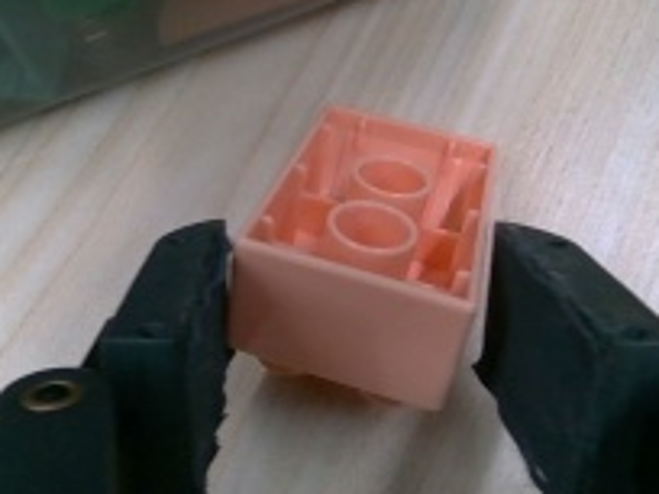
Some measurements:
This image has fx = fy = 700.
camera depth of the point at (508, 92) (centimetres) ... 13.7
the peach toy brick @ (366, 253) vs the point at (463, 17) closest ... peach toy brick @ (366, 253)
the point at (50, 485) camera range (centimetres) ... 5.6
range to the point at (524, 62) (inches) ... 5.5
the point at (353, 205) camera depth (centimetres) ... 9.2
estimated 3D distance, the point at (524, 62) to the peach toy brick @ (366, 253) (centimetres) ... 7.3
